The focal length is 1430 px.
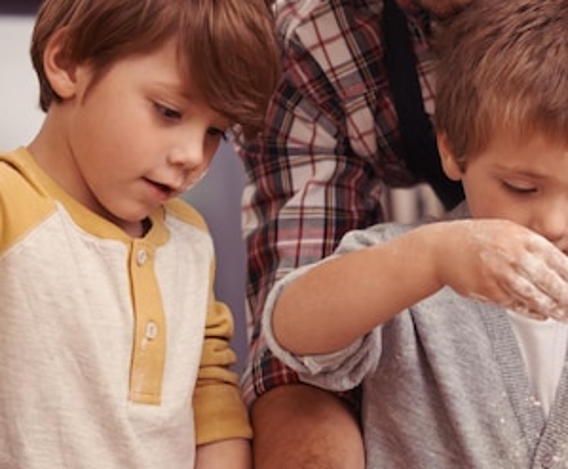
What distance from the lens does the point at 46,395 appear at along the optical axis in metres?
1.33

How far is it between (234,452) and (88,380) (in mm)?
216

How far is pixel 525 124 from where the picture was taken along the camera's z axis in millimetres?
1445

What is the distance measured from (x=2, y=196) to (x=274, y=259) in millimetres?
524

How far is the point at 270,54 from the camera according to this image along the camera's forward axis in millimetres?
1432

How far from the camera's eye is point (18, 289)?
52.1 inches

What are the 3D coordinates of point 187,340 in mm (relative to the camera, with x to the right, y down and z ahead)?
(-98, 108, 1442)

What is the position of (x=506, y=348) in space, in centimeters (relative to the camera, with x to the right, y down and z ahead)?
(24, 12, 155)

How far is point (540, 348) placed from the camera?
1558 millimetres

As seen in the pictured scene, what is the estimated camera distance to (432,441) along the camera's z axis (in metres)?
1.56

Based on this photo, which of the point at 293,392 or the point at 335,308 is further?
the point at 293,392

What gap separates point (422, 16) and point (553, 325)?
0.41 m

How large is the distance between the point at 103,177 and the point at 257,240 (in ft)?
1.56

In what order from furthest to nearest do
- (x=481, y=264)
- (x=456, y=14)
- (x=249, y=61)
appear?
(x=456, y=14) → (x=249, y=61) → (x=481, y=264)

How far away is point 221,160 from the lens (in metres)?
3.16

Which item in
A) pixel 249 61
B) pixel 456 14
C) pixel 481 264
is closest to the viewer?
pixel 481 264

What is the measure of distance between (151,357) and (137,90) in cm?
26

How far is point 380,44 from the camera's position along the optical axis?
5.81 ft

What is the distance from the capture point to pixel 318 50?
1780 mm

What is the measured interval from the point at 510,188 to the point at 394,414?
0.29 meters

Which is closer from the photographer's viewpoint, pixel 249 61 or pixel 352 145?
pixel 249 61

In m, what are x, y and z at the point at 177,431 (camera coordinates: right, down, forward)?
(-0.11, 0.20, 1.42)

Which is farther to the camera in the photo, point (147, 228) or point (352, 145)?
point (352, 145)
